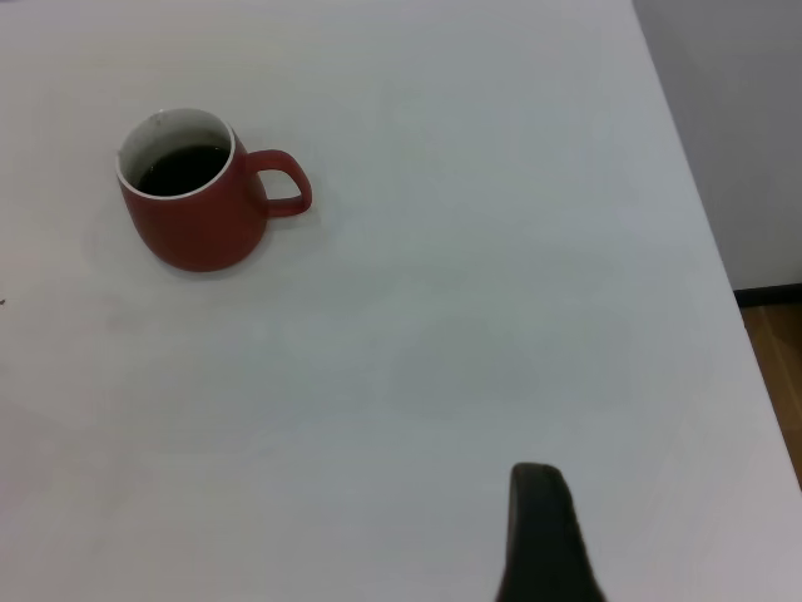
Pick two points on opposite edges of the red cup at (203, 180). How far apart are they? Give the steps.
Physical span ≈ 11.1 cm
Opposite edges: (154, 116), (254, 246)
Span in the image = sqrt((254 - 154)^2 + (246 - 116)^2) = 164 px
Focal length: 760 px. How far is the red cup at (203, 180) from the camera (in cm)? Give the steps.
Depth = focal length * physical span / span in the image = 760 * 11.1 / 164 = 51.4 cm
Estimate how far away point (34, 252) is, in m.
0.57
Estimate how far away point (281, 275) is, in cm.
55.4
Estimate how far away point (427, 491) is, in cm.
47.4
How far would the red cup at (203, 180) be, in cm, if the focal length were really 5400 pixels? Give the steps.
Depth = focal length * physical span / span in the image = 5400 * 11.1 / 164 = 365.5 cm
